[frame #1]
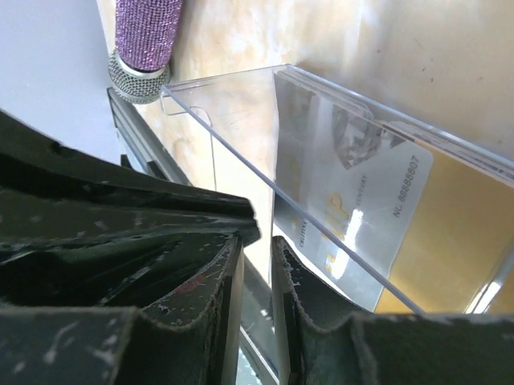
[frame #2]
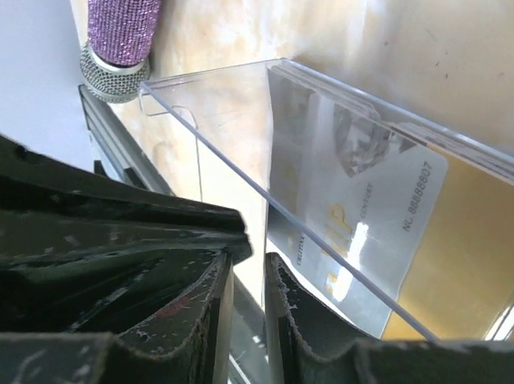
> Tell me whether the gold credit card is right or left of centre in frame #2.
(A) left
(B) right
B
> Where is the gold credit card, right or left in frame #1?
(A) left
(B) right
B
